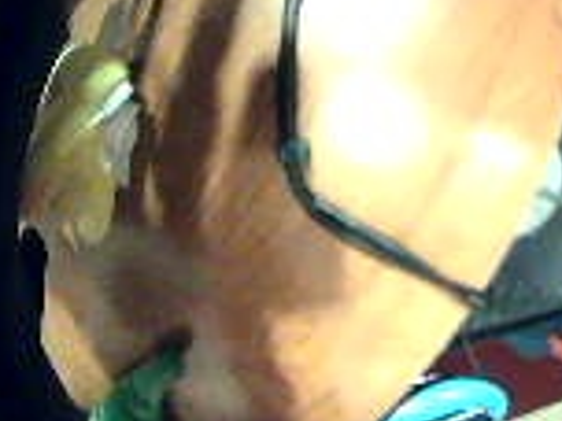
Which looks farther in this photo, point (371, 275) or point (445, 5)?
point (371, 275)

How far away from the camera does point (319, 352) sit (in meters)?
0.122

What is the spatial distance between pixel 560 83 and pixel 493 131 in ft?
0.150

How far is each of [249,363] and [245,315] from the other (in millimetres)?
26

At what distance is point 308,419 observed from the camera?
0.136 metres

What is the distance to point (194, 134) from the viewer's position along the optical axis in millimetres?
95

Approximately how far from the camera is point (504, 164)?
91 mm

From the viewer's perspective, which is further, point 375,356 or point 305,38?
point 375,356

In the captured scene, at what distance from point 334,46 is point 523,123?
85 mm

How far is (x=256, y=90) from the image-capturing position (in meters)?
0.091

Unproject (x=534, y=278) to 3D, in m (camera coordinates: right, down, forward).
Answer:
(1.512, 0.481, 1.227)

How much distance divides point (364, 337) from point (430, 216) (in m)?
0.064

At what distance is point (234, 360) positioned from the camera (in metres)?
0.123

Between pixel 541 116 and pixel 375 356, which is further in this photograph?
pixel 375 356

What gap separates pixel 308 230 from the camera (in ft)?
0.344

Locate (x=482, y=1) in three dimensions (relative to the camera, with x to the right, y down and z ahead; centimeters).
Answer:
(6.4, -8.3, 7.0)

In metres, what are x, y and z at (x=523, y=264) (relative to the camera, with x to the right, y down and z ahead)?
(1.419, 0.367, 1.250)

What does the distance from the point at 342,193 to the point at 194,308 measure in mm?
74

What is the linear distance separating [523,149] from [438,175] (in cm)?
4.4

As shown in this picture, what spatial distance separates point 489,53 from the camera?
0.252ft

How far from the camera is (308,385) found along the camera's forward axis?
0.420ft
